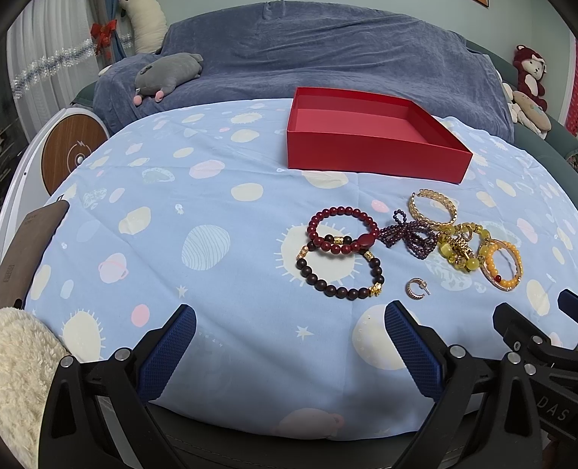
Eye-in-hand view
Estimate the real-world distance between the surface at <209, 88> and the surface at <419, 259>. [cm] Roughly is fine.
roughly 105 cm
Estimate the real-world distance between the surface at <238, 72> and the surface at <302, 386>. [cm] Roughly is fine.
roughly 142 cm
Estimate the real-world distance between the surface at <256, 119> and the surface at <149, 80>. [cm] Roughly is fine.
roughly 90 cm
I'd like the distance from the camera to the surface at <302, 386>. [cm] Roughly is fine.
roughly 12 cm
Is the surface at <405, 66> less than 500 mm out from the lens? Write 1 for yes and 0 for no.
0
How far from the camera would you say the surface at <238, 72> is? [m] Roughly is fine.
roughly 1.07 m
